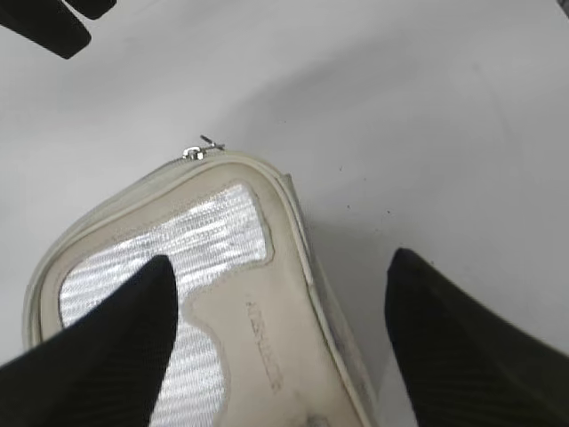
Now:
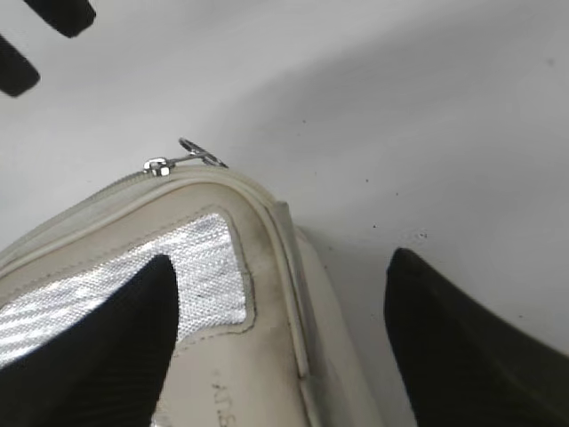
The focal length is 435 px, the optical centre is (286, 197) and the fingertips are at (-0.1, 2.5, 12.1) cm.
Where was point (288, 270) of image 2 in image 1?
[295, 219]
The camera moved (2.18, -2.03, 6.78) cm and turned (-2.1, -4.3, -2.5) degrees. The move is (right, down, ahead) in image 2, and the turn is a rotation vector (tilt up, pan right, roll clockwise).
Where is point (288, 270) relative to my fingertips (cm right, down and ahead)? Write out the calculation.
In image 1: (295, 219)
Lens distortion: small
Without the rotation = (295, 219) rotated by (2.1, 4.3, 2.5) degrees = (327, 204)
Parallax in y = 204 - 270 = -66 px
Pixels from centre = 204 - 197 = 7 px
Depth = (focal length * move down - pixels from centre * move ahead) / parallax = (435 * (-2.03) - 7 * 6.78) / (-66) = (-883.05 - 47.46) / (-66) = -930.51 / (-66) = 14.1 cm
Right of the camera = (x - centre x) * depth / focal length = (288 - 286) * 14.1 / 435 = 0.1 cm
Down from the camera = (y - centre y) * depth / focal length = (270 - 197) * 14.1 / 435 = 2.4 cm
Offset = (right, down, depth) - fingertips = (0.1, 2.4, 14.1) - (-0.1, 2.5, 12.1) = (0.2, -0.1, 2.0) cm
Between the fingers? no
